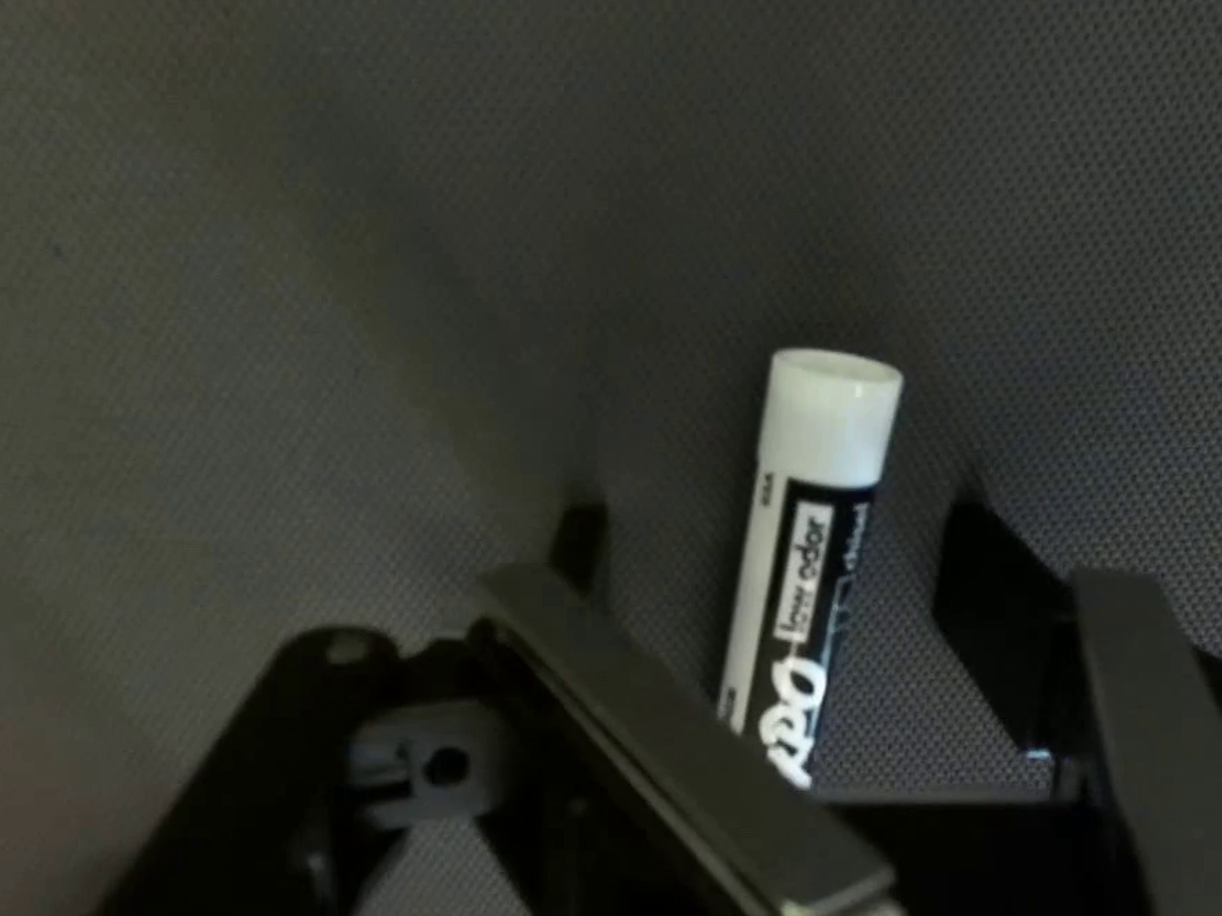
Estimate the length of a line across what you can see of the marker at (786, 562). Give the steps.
Actual span ≈ 1.7 cm
Edges: (742, 552), (854, 577)
Span in pixels = √((854 − 742)² + (577 − 552)²) = 115 px
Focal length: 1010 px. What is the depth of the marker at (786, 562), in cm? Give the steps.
Depth = focal length × actual span / span in pixels = 1010 × 1.7 / 115 = 14.9 cm
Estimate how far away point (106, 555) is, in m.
0.161
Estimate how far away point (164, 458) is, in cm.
15.7
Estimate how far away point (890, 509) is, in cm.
16.6
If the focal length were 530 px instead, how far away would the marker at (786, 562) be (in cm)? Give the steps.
Depth = focal length × actual span / span in pixels = 530 × 1.7 / 115 = 7.8 cm
